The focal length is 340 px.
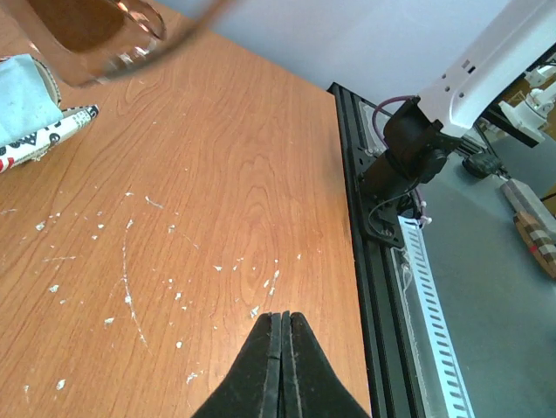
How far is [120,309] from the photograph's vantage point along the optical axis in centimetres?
26.3

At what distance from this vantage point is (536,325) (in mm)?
531

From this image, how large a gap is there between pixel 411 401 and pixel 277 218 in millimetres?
236

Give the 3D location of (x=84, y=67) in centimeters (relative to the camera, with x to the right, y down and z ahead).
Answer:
(-7.6, -5.5, 13.3)

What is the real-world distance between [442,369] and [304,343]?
0.387 m

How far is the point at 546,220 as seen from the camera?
723 mm

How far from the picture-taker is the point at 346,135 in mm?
616

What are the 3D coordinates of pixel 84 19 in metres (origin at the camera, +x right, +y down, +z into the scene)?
(-0.073, -0.072, 0.128)

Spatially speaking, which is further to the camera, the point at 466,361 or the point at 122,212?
the point at 466,361

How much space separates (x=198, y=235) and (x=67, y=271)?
0.383 feet

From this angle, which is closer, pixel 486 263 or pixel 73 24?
pixel 73 24

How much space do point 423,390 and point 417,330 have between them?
6.7cm

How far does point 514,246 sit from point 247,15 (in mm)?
685

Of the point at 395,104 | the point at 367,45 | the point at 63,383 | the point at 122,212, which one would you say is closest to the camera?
the point at 63,383

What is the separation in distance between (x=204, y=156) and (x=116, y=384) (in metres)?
0.257

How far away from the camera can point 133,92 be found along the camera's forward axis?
42.2 cm

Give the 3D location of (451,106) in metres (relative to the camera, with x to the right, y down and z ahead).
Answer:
(0.196, -0.116, 0.384)

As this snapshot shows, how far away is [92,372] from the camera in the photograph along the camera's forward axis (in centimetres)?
23.0

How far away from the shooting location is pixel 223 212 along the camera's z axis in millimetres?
373

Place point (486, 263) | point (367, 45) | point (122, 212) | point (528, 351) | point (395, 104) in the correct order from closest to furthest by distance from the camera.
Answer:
point (122, 212), point (528, 351), point (486, 263), point (367, 45), point (395, 104)

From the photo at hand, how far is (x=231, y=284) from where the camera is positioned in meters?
0.323

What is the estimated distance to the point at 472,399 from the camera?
0.376 m

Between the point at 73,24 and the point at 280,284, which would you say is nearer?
the point at 73,24
